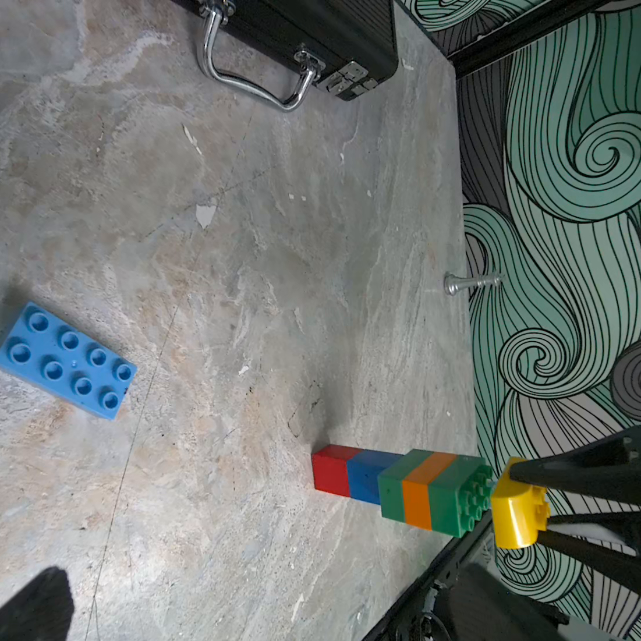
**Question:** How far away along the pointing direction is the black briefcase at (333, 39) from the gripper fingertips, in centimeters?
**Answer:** Roughly 33.1 cm

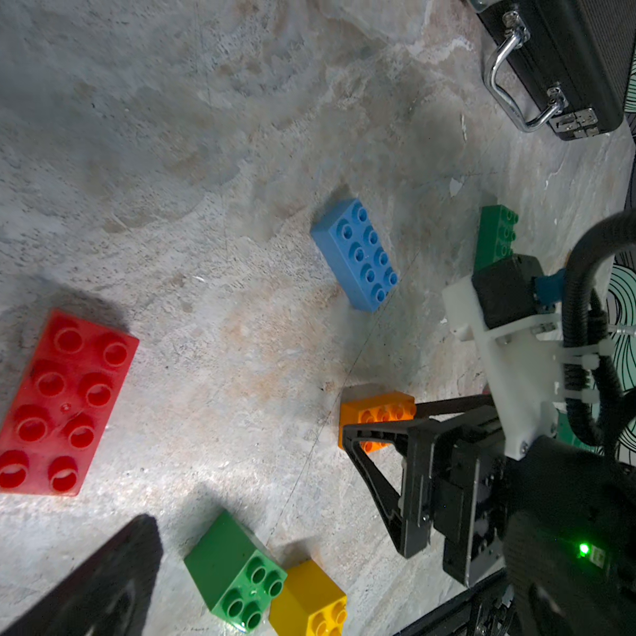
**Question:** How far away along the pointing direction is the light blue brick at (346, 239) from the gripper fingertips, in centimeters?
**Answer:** Roughly 15.0 cm

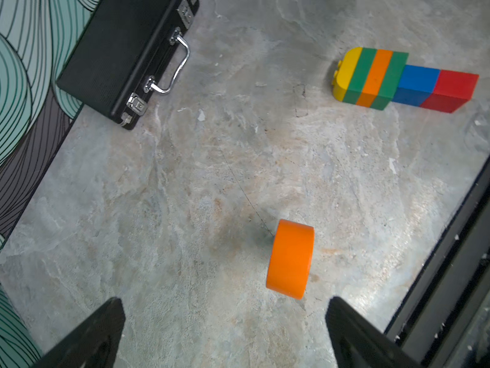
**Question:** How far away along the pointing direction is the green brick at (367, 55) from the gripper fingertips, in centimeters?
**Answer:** Roughly 27.8 cm

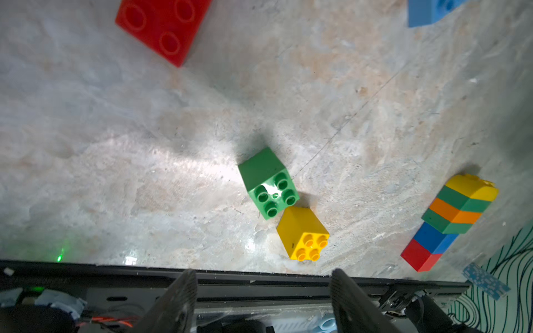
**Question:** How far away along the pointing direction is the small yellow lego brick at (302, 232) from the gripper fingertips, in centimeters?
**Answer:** Roughly 6.2 cm

